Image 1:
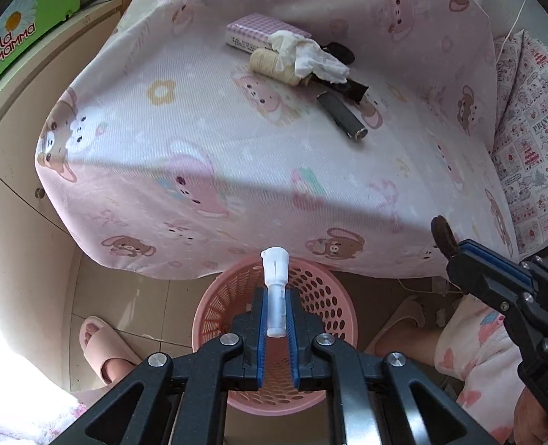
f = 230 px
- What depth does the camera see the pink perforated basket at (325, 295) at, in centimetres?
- 37.6 centimetres
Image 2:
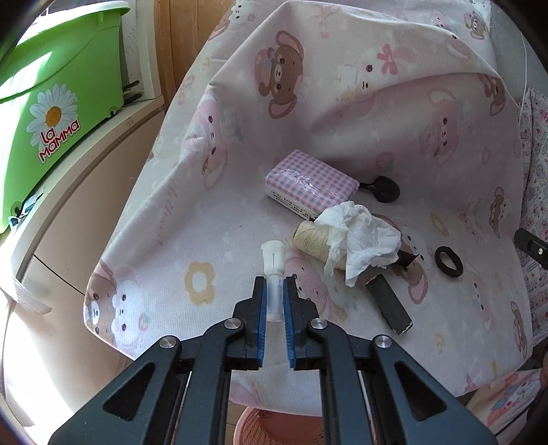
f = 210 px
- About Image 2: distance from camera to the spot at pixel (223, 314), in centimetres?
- 13.3 centimetres
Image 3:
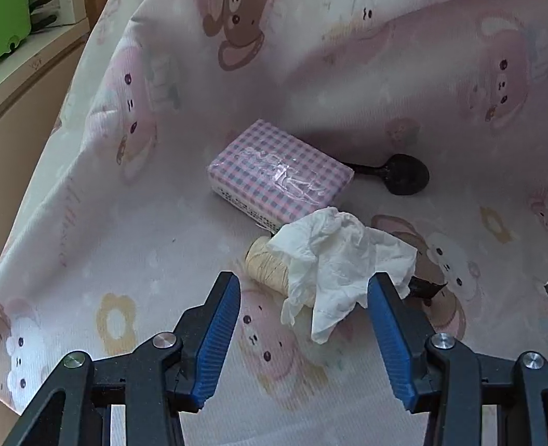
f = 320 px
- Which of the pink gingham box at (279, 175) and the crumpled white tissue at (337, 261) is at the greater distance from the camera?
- the pink gingham box
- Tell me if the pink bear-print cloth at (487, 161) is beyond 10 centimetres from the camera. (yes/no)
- yes
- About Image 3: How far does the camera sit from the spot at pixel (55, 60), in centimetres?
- 33.8 centimetres
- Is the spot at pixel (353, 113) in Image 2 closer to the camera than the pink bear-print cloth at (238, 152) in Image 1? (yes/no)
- no
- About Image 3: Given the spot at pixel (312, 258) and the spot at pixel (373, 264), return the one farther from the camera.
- the spot at pixel (373, 264)
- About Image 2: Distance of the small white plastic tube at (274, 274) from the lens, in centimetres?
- 13.2 centimetres
